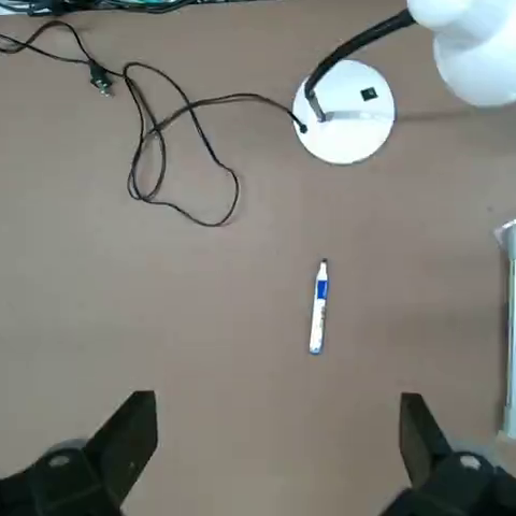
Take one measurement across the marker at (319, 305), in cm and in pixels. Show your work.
Real size ≈ 13.6 cm
Edges: (315, 354), (323, 259)
Apparent size = √((323 − 315)² + (354 − 259)²) = 95 px
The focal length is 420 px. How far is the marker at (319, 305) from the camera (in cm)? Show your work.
Distance = focal length × real size ÷ apparent size = 420 × 13.6 ÷ 95 = 60.1 cm
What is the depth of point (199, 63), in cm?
59.7
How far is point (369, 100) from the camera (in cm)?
56.8
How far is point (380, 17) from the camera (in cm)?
57.6
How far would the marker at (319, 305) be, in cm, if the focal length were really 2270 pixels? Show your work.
Distance = focal length × real size ÷ apparent size = 2270 × 13.6 ÷ 95 = 325.0 cm
